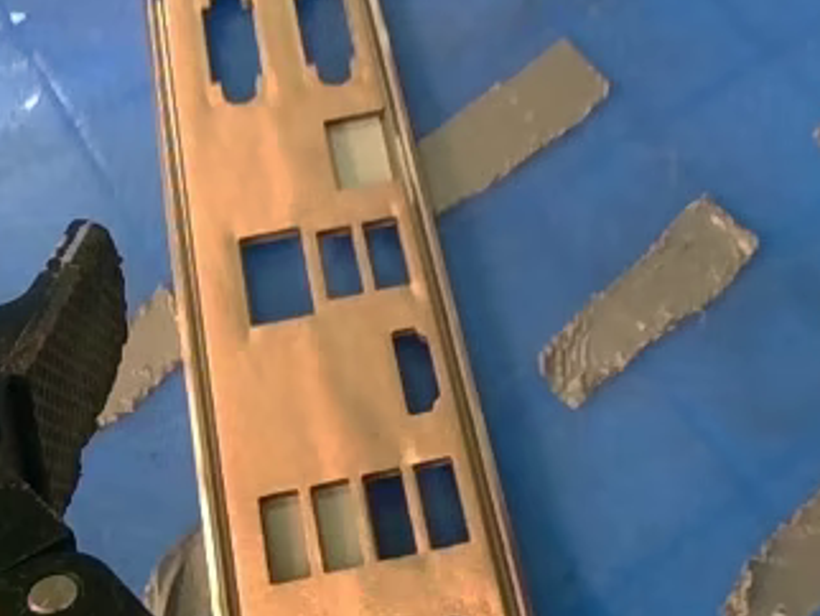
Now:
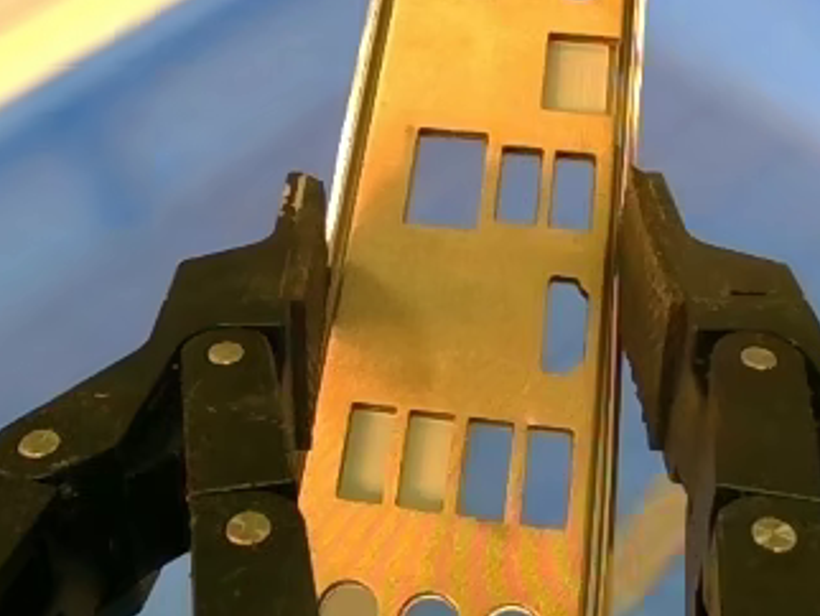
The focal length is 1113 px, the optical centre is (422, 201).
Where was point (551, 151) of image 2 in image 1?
moved
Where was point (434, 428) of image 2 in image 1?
moved
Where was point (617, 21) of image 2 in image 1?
moved
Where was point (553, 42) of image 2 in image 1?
moved
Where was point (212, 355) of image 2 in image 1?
on the gripper
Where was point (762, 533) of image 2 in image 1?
on the gripper
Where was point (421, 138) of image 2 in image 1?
moved
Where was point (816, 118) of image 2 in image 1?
out of view
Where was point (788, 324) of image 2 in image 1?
on the gripper
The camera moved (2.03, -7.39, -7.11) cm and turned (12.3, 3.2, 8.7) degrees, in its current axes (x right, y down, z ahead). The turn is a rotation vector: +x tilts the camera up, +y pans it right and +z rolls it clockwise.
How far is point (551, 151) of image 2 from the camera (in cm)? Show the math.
Match in image 1: it moved, so can't triangulate
Estimated depth ≈ 17.4 cm
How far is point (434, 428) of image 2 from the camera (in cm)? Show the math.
Match in image 1: it moved, so can't triangulate
Estimated depth ≈ 15.9 cm
